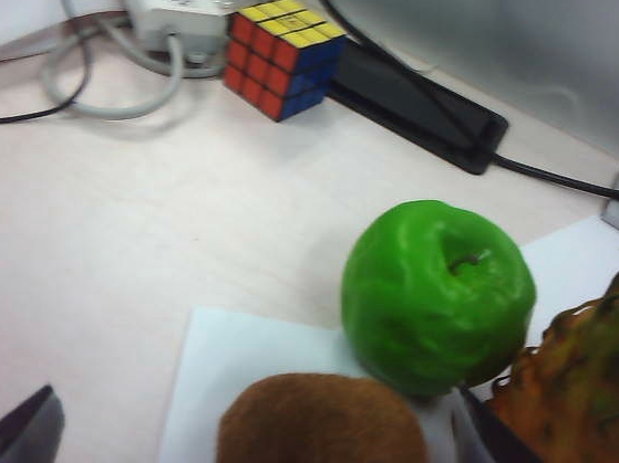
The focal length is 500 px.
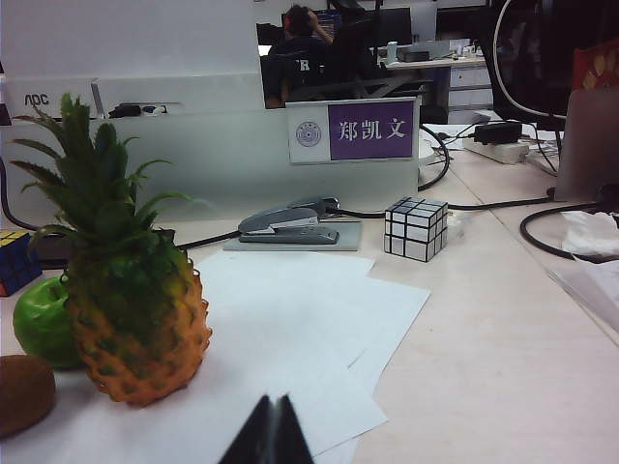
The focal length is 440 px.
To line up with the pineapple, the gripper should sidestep left.
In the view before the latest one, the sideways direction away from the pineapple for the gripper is left.
